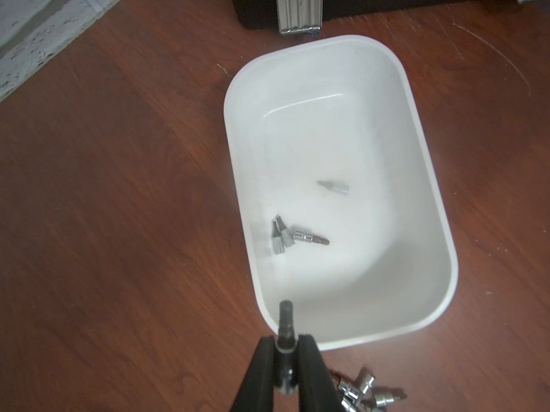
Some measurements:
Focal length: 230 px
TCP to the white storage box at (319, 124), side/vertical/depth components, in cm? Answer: 3.6 cm to the right / 4.9 cm up / 22.3 cm forward
